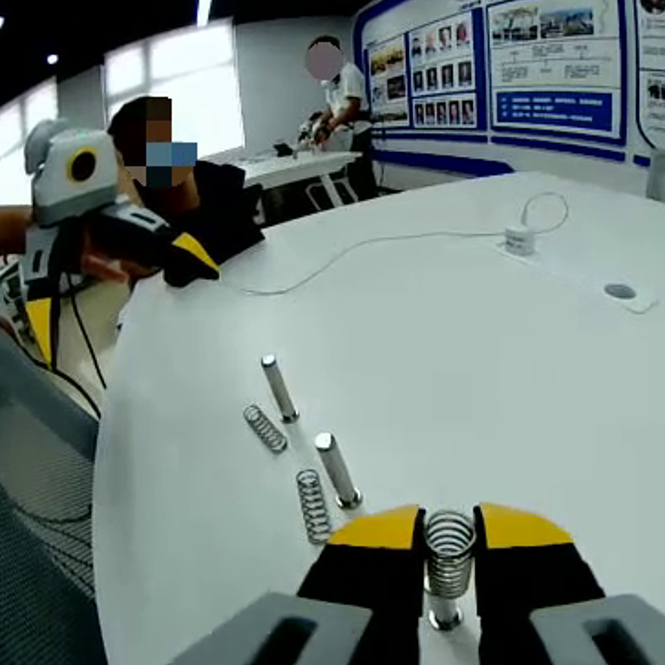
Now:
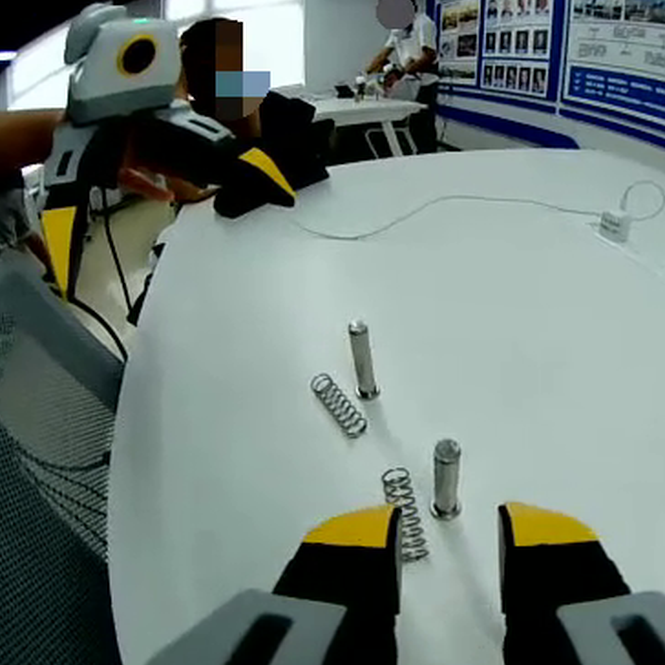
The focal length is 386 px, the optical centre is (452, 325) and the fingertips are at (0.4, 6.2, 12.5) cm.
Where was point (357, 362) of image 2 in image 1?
[274, 391]
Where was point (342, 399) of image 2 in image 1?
[268, 424]
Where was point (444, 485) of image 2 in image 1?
[337, 473]
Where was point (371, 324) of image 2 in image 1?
[283, 358]
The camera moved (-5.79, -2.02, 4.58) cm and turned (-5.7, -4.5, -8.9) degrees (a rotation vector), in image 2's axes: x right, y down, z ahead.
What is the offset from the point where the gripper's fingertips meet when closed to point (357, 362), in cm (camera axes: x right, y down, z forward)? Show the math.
In image 1: (274, 391)
Lens distortion: too large to triangulate
Estimated depth: about 23.5 cm
Right of the camera = (x - centre x) * depth / focal length = (357 - 452) * 23.5 / 386 = -5.8 cm
Down from the camera = (y - centre y) * depth / focal length = (362 - 325) * 23.5 / 386 = 2.3 cm
Offset = (right, down, depth) - fingertips = (-5.8, 2.3, 23.5) - (0.4, 6.2, 12.5) = (-6.2, -3.9, 11.0) cm
Between the fingers? no
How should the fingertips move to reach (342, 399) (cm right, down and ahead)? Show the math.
In image 1: (268, 424)
Lens distortion: too large to triangulate
Estimated depth: about 23.9 cm
Right of the camera: about -7.1 cm
Down from the camera: about 4.7 cm
Offset = (right, down, depth) - fingertips = (-7.1, 4.7, 23.9) - (0.4, 6.2, 12.5) = (-7.5, -1.5, 11.4) cm
Between the fingers? no
